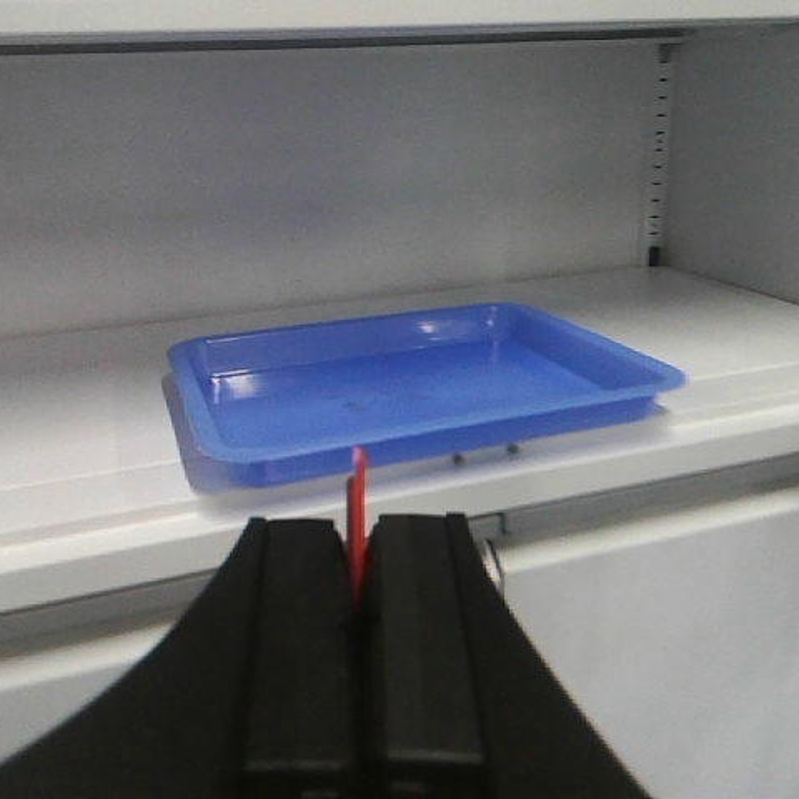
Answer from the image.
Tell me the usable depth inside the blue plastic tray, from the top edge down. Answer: 1.3 inches
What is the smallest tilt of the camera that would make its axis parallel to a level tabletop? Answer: 22 deg
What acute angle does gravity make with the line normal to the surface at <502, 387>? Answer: 1 deg
